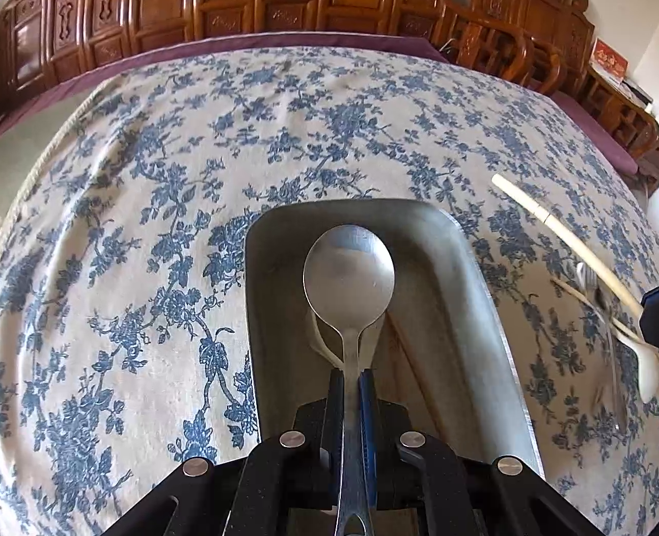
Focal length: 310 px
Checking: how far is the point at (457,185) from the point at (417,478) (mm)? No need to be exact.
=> 273 mm
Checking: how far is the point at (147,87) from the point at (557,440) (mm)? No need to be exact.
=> 640 mm
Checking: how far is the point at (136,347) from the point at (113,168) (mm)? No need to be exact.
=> 205 mm
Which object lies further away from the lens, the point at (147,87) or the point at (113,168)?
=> the point at (147,87)
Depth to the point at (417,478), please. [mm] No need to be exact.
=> 63 mm
